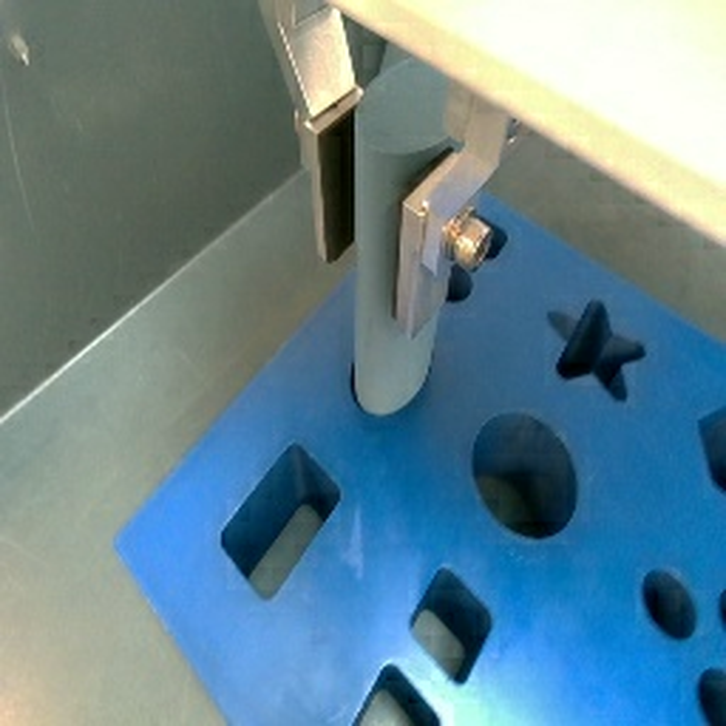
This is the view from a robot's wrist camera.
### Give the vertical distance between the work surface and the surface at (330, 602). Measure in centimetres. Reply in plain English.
Its height is 4.9 cm.

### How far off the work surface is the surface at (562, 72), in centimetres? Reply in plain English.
It's 18.3 cm up.

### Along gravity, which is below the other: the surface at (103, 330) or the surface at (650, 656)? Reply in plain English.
It's the surface at (103, 330).

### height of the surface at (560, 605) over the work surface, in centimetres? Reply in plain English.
It's 5.0 cm up.

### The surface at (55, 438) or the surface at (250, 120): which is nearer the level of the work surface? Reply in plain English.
The surface at (55, 438) is lower.

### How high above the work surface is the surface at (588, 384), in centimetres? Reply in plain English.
Its height is 5.0 cm.

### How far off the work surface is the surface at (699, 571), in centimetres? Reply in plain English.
Its height is 5.0 cm.

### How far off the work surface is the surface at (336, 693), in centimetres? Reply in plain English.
It's 5.0 cm up.

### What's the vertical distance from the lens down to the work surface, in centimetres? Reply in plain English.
It's 21.6 cm up.

